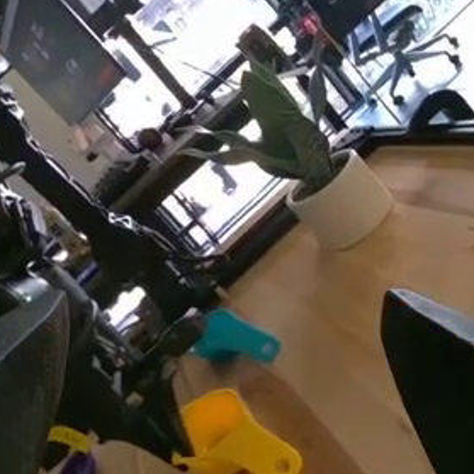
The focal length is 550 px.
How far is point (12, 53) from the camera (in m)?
1.528
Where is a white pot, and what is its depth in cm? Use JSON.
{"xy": [344, 211], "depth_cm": 60.6}
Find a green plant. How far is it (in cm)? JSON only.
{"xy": [291, 150], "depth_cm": 59.6}
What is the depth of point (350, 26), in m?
2.312
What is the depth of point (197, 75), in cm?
361.3
